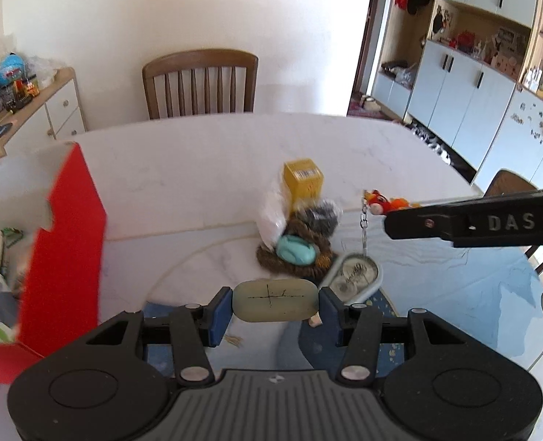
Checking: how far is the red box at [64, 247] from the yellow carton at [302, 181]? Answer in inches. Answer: 8.7
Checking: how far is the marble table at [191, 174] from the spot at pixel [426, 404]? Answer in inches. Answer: 14.5
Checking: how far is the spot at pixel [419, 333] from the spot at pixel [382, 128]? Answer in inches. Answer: 21.7
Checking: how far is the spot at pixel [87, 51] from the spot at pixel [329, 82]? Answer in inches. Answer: 43.6
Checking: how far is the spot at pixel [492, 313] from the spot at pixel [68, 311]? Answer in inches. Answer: 16.9
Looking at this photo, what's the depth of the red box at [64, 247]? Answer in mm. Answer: 173
